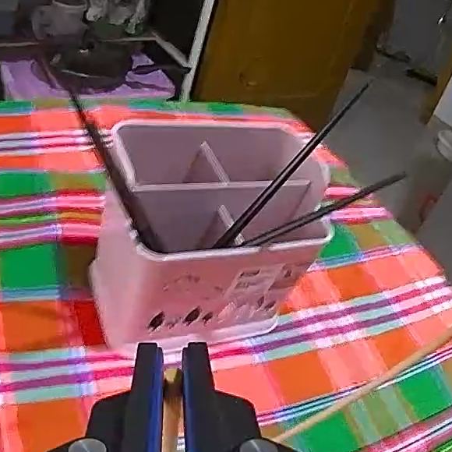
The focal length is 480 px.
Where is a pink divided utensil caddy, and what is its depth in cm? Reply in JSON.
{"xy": [152, 305], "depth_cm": 31.3}
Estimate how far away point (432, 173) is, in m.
2.31
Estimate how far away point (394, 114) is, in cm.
280.0
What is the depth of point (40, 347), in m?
0.33
